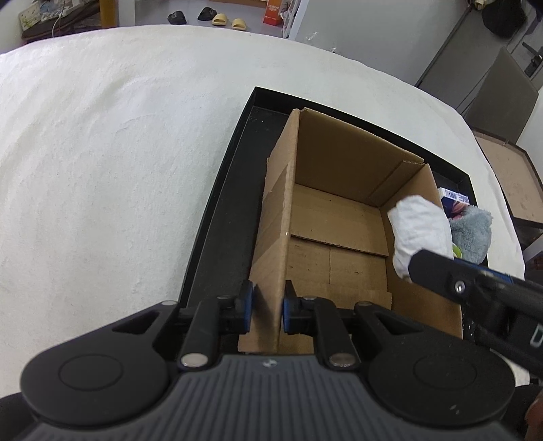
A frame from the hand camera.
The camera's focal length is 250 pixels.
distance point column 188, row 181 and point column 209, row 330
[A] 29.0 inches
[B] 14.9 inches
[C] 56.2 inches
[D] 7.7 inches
D
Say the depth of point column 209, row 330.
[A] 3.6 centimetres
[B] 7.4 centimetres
B
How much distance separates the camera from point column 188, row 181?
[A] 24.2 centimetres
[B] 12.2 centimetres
A
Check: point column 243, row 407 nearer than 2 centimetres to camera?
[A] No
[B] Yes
A
